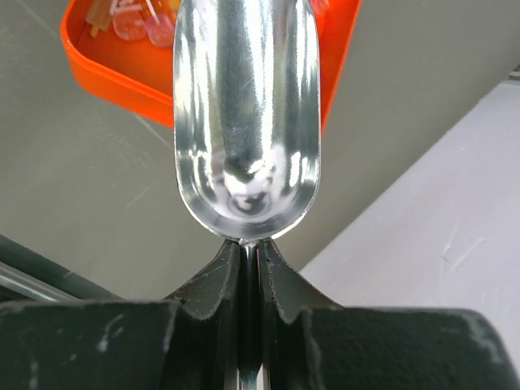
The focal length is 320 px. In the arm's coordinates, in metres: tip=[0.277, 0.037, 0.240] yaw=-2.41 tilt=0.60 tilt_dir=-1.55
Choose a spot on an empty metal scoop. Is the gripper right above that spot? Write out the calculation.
Empty metal scoop: at (247, 122)
Spot straight below the gripper: (166, 133)
Offset right in the image ≈ -0.002 m
Offset up in the image ≈ 0.056 m
Image right, in the arm's axes = (cos(yaw), sin(yaw)) = (cos(-2.41), sin(-2.41)) = (-0.744, -0.668)
Image up, in the arm's axes = (-sin(yaw), cos(yaw)) = (0.668, -0.744)
Move = offset right × image right + offset up × image up = -0.002 × (-0.744, -0.668) + 0.056 × (0.668, -0.744) = (0.039, -0.040) m
Goal = tip + move = (0.277, 0.037) + (0.039, -0.040) = (0.316, -0.003) m
Distance to move = √(0.039² + (-0.040)²) = 0.056 m
Lined up (within 0.02 m)? 0.056 ≥ 0.02, so no
